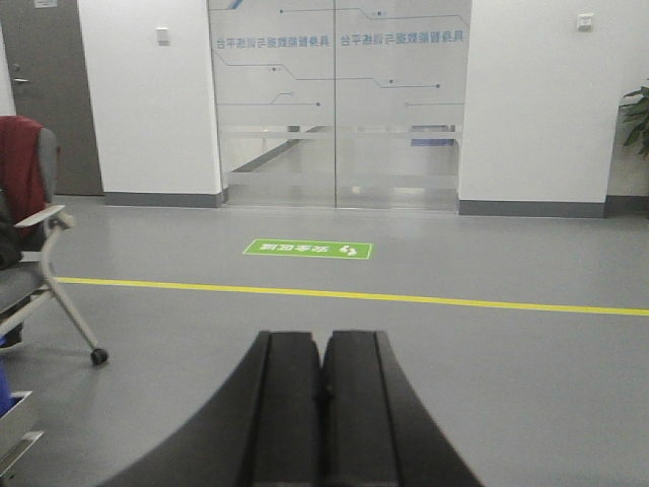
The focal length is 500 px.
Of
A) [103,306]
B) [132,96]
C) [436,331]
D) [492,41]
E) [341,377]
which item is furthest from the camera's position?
[132,96]

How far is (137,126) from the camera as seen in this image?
12.423 ft

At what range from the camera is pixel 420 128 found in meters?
3.457

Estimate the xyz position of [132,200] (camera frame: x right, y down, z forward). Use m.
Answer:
(-1.425, -0.164, 3.948)

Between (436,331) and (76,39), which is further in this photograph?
(76,39)

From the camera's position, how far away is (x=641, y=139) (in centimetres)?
330.4

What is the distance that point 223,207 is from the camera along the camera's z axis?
12.630 feet

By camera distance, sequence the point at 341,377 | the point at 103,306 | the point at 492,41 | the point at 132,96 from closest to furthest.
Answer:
the point at 341,377
the point at 103,306
the point at 492,41
the point at 132,96

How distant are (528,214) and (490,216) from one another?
10.48 inches

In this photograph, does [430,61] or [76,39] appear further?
[76,39]

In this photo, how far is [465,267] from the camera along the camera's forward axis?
2.587 m

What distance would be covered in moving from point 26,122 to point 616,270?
2620mm

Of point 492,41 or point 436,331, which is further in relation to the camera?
point 492,41

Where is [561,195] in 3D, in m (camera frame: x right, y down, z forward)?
(1.666, -0.173, 3.372)

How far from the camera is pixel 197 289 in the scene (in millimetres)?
2401

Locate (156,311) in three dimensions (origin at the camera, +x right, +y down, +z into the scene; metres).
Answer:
(-0.681, 0.396, 2.181)

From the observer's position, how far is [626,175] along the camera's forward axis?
3374 mm

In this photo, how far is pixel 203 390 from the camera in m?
1.636

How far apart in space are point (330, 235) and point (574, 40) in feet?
6.433

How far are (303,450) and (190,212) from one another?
3778 mm

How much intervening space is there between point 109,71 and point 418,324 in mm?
3005

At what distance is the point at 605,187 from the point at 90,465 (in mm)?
3317

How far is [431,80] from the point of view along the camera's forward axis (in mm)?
3370
